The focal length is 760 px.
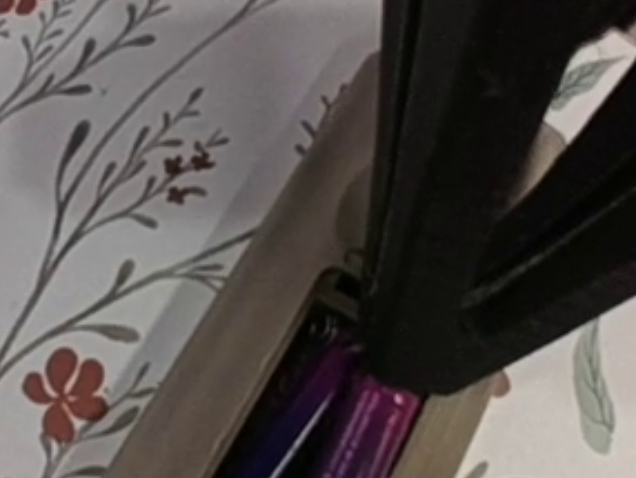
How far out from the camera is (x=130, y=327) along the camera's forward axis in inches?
5.15

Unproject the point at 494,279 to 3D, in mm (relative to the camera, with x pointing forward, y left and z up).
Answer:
(104, -25, -6)

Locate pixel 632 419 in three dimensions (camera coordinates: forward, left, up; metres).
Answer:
(0.144, -0.065, -0.037)

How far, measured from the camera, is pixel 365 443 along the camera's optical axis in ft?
0.348

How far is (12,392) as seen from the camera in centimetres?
12.2

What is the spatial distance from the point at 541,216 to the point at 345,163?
0.125 ft

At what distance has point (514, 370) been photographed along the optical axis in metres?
0.143

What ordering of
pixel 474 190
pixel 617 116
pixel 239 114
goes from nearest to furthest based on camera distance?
1. pixel 474 190
2. pixel 617 116
3. pixel 239 114

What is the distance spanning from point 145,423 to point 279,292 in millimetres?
29

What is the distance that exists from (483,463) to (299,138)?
0.238ft

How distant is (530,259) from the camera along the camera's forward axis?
0.101 metres

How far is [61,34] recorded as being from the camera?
0.149 m

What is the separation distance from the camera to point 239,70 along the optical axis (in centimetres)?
15.4

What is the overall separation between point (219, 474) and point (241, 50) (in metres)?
0.090

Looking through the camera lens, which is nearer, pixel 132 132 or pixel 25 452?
pixel 25 452

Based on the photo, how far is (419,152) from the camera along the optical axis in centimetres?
7.9

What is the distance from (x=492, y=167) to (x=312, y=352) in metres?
0.050

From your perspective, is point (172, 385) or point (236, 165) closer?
point (172, 385)

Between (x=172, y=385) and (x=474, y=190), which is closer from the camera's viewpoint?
(x=474, y=190)

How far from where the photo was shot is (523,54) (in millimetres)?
64

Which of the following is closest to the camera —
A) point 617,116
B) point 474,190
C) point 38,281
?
point 474,190

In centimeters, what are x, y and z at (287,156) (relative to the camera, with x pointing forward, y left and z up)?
(14.9, 0.6, 1.6)

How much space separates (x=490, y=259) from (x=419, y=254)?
0.076ft
